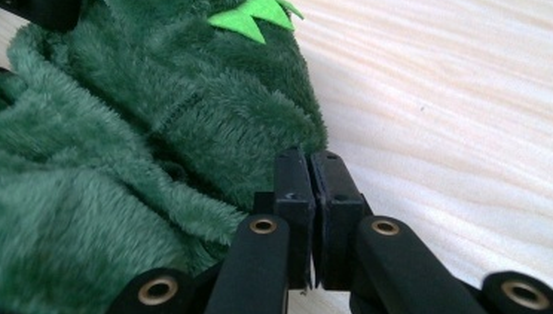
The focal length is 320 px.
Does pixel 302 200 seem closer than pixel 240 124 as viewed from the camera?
Yes

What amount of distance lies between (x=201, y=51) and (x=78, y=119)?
0.194ft

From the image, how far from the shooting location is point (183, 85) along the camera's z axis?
0.117 m

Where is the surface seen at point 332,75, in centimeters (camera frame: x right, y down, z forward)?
(3.3, -4.9, 19.2)

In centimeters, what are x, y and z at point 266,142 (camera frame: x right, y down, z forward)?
(-0.4, -0.5, 11.7)

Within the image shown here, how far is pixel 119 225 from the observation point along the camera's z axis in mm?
89

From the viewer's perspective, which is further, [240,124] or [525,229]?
[525,229]

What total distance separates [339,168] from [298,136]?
30 millimetres

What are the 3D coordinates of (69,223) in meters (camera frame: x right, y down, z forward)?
(-0.057, 0.018, 0.088)

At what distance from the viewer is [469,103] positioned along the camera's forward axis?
0.172m

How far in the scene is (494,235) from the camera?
0.454 feet

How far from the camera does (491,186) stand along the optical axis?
0.488 feet

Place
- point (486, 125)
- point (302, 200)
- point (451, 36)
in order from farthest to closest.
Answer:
1. point (451, 36)
2. point (486, 125)
3. point (302, 200)

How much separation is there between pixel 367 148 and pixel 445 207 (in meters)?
0.044

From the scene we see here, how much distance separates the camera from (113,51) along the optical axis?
0.423 feet

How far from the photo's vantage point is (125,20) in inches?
4.59

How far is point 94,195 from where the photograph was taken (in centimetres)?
9.1

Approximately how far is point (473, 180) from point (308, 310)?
96 mm

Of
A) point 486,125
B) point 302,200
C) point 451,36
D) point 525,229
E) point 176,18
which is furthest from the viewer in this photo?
point 451,36

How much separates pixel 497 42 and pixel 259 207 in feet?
0.621

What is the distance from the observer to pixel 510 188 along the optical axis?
14.7cm

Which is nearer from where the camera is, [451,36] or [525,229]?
[525,229]

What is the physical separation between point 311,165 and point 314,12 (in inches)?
6.19
